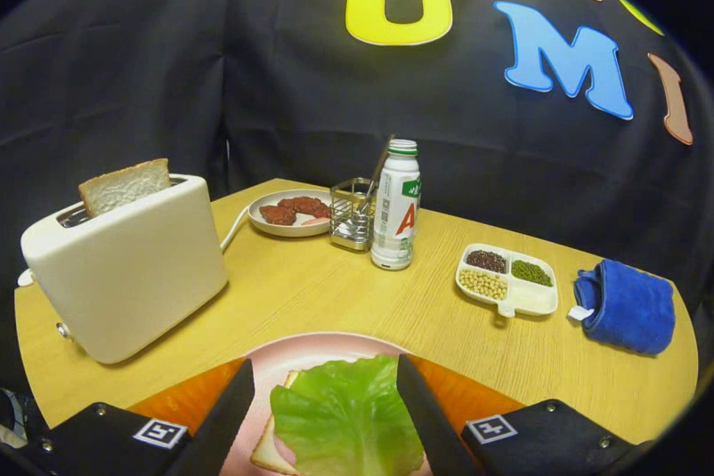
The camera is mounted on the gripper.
**Question:** By the rule that equal-sized things look smaller with distance, which of two equal-sized objects at these positions would seem smallest, the cream toaster at pixel column 128, row 271 or the white bottle at pixel column 397, row 204?
**Answer:** the white bottle

**Question:** If the green lettuce leaf at pixel column 346, row 431 were put where the cream toaster at pixel column 128, row 271 is and the cream toaster at pixel column 128, row 271 where the green lettuce leaf at pixel column 346, row 431 is, would the cream toaster at pixel column 128, row 271 be moving away from the camera?
**Answer:** no

**Question:** To bring the cream toaster at pixel column 128, row 271 horizontally closer to the green lettuce leaf at pixel column 346, row 431, is moving it leftward in the image the wrong way?
**Answer:** yes

**Question:** Wedging a spacer between the cream toaster at pixel column 128, row 271 and the green lettuce leaf at pixel column 346, row 431, should it be placed just right or left of the cream toaster at pixel column 128, row 271 in the image?
**Answer:** right

